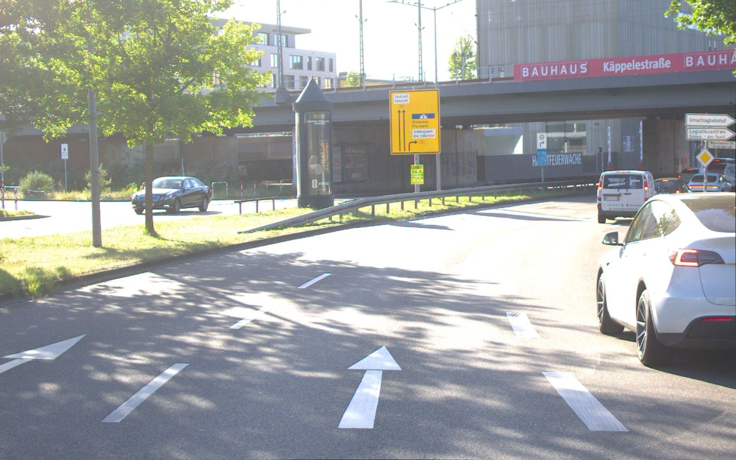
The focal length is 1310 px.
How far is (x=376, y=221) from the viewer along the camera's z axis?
44404mm

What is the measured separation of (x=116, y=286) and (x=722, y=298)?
461 inches

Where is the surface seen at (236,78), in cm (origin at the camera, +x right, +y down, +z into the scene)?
(-340, -384, 3459)

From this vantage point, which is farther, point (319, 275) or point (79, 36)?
point (79, 36)

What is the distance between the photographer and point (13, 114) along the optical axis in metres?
20.8

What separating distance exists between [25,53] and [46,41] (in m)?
1.19

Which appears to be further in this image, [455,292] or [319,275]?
[319,275]

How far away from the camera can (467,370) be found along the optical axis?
39.8 ft

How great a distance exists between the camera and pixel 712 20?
20207mm

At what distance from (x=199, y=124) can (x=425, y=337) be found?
61.4ft

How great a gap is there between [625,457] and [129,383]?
4504mm

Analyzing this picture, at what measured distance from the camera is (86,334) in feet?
46.6

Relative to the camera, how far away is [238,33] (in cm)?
3451

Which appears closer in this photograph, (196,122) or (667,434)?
(667,434)

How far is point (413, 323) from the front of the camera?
16.3m

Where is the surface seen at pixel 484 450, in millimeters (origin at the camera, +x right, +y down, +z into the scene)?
(750, 1411, 8277)

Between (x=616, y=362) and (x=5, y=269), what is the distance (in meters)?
11.7

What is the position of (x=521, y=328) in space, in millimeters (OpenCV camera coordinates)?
(1882, 1235, 15794)

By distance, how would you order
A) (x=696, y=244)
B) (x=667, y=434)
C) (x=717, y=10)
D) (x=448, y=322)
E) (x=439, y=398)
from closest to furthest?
(x=667, y=434), (x=439, y=398), (x=696, y=244), (x=448, y=322), (x=717, y=10)

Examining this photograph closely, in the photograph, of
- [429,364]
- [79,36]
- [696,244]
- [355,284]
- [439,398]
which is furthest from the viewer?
[79,36]

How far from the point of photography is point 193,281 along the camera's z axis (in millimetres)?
21793

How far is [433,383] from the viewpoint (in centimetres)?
1110

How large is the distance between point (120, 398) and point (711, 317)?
4.83m
